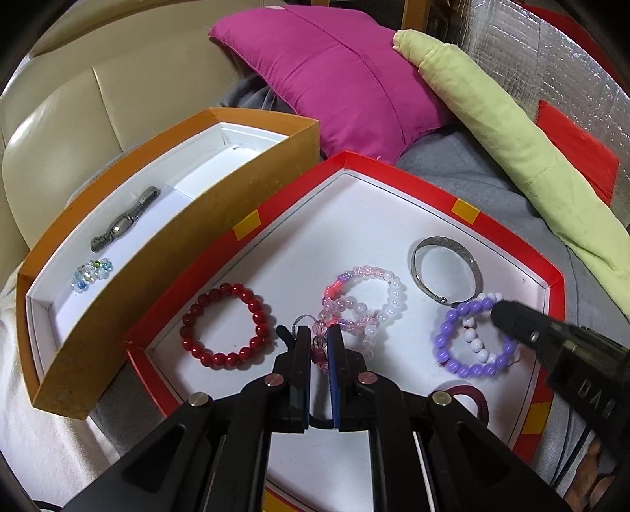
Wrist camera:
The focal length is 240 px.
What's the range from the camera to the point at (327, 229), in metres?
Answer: About 0.201m.
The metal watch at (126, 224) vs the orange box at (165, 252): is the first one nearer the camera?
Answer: No.
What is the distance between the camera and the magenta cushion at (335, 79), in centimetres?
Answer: About 22.7cm.
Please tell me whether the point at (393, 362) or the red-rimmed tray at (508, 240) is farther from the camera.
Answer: The red-rimmed tray at (508, 240).
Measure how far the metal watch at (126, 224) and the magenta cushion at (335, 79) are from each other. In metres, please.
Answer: About 0.298m.
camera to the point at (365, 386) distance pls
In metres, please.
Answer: About 0.074m.
